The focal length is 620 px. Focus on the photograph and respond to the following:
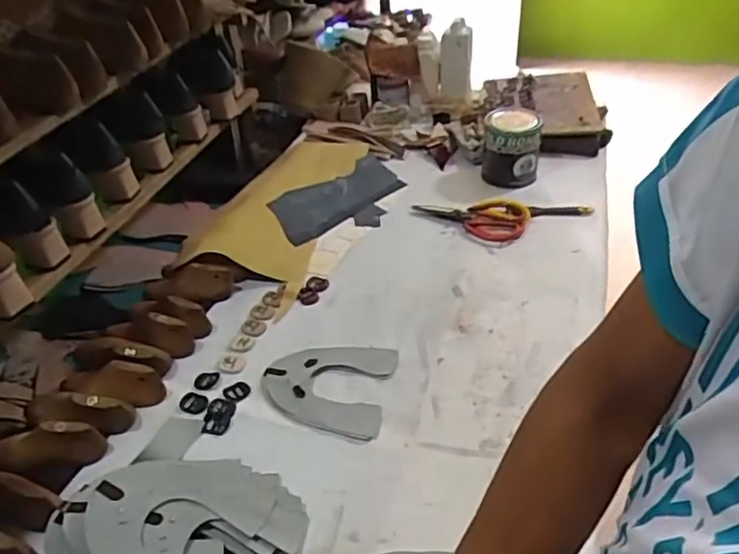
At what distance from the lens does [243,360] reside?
34.24 inches

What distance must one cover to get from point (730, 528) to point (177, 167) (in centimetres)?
109.9

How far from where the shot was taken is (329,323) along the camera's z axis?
3.036ft

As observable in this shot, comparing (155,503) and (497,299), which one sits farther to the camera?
(497,299)

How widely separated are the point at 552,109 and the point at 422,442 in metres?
0.98

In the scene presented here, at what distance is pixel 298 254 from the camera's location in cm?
106.1

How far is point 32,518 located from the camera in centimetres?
67.3

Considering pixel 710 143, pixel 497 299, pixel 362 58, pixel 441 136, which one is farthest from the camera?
pixel 362 58

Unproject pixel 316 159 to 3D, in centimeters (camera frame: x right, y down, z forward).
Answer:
(-10.9, -24.1, 126.7)

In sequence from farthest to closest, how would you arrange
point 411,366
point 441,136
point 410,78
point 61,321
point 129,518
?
point 410,78 → point 441,136 → point 61,321 → point 411,366 → point 129,518

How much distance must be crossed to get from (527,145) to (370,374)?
59.2cm

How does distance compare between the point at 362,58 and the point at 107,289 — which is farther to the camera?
the point at 362,58

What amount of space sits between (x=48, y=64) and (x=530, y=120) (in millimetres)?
820

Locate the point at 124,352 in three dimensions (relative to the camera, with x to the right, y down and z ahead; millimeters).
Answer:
(-322, 99, 815)

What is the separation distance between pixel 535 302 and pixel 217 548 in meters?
0.55

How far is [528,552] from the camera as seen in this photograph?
376mm

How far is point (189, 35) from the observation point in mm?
1137

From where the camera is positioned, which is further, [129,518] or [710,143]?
[129,518]

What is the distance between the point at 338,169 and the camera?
126.7 cm

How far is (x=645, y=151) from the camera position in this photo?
1470 mm

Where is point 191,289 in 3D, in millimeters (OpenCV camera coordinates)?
(-280, 20, 976)

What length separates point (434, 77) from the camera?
1.61 metres

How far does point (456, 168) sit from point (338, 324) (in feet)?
1.70
